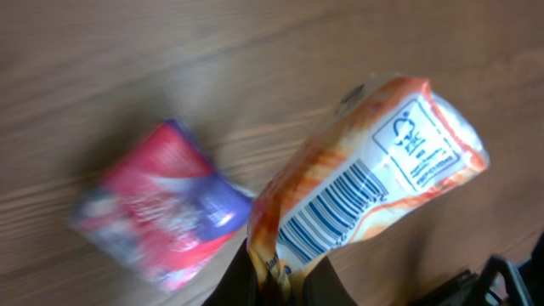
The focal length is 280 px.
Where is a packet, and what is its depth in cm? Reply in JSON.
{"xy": [163, 212], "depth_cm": 25.7}
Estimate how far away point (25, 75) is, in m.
0.252
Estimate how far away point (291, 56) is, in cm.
34.2
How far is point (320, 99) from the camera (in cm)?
36.5
